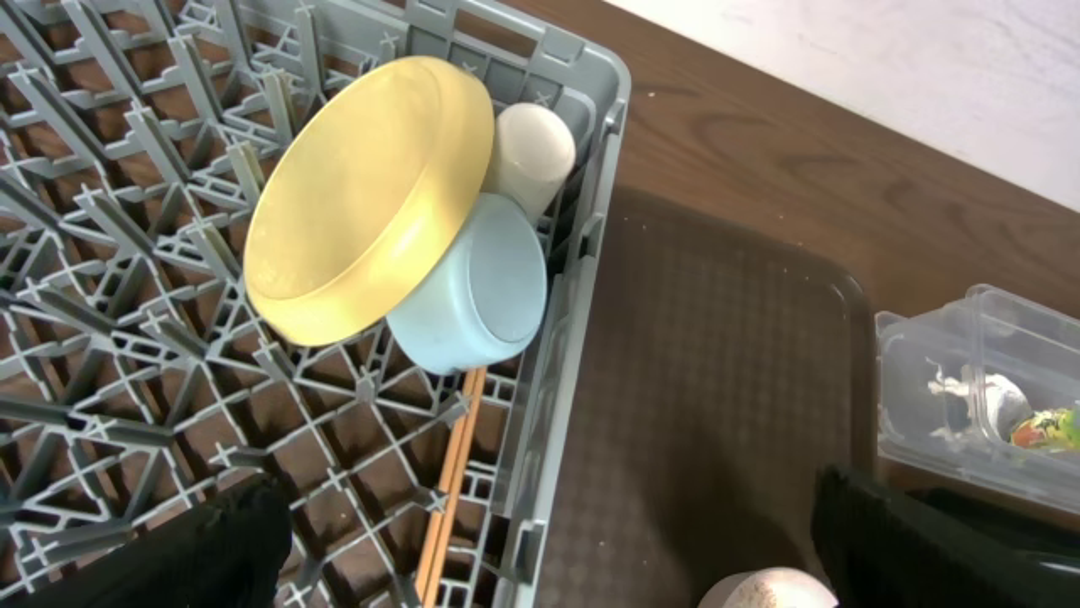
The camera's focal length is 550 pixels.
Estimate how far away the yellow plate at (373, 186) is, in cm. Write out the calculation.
Real span ≈ 16.4 cm
Edges: (270, 323), (465, 72)
Span in the image = √((465 − 270)² + (323 − 72)²) = 318 px
Depth = focal length × real span ÷ span in the image = 550 × 16.4 ÷ 318 = 28.4 cm
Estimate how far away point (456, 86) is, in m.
0.276
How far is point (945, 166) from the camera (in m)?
0.632
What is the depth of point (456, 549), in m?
0.350
